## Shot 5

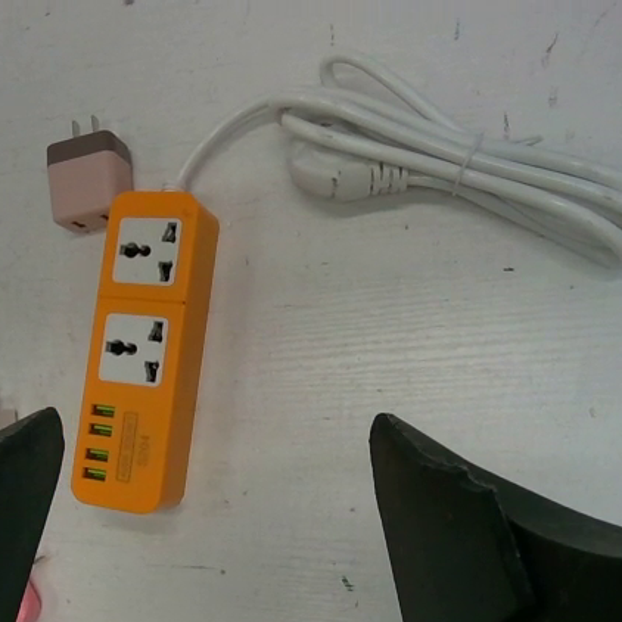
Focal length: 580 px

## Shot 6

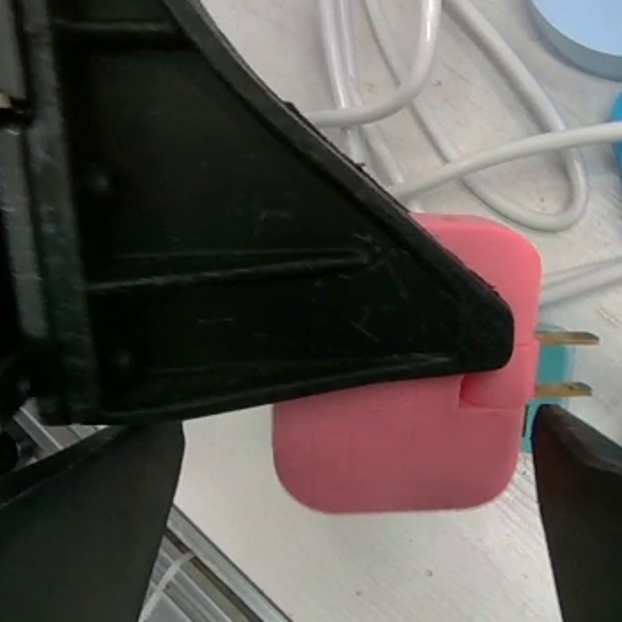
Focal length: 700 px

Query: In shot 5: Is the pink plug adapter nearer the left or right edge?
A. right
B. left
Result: B
